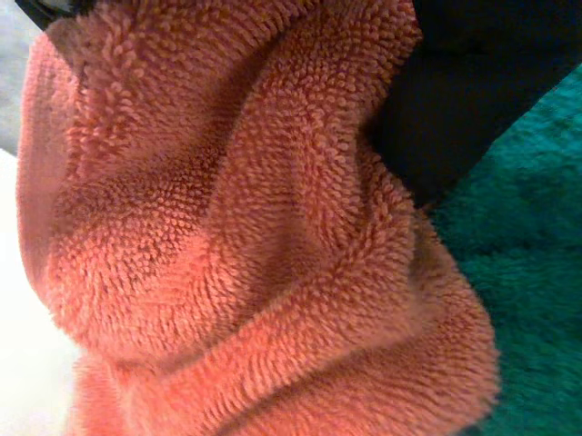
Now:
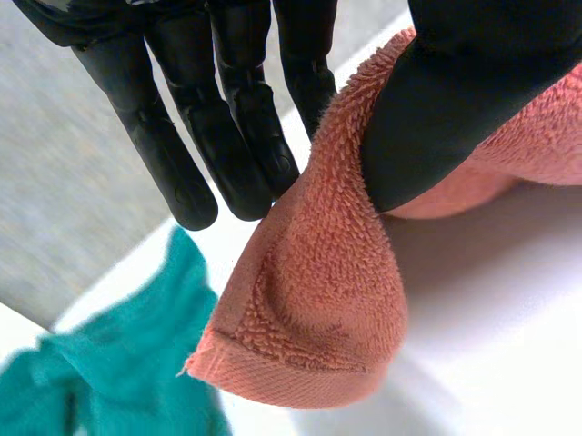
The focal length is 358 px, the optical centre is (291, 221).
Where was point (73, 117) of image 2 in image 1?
out of view
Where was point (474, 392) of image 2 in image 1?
out of view
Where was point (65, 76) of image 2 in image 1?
out of view
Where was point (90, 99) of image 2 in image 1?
out of view
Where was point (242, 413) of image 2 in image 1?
out of view
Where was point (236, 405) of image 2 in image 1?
out of view
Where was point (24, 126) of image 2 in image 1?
out of view
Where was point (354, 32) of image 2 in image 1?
out of view
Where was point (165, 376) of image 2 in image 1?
out of view
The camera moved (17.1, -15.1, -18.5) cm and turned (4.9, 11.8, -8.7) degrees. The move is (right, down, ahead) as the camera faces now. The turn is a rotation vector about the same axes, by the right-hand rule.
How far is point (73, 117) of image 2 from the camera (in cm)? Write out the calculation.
In image 1: out of view, so can't triangulate
Depth by eye ≈ 60.7 cm
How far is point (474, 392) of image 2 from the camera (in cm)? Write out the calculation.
In image 1: out of view, so can't triangulate
Depth by eye ≈ 22.0 cm
